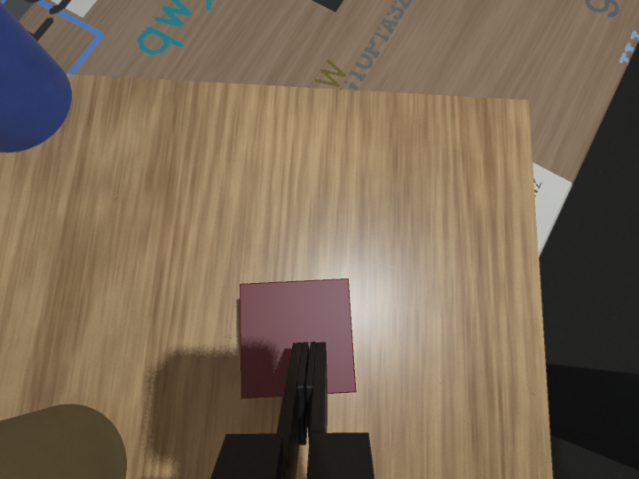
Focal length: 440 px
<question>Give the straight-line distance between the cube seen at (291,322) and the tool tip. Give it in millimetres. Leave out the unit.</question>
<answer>31</answer>
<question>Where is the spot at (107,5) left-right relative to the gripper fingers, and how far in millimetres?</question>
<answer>138 to the left</answer>
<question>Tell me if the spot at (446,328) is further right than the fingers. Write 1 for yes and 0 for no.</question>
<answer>1</answer>
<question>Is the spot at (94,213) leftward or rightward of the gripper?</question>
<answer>left</answer>
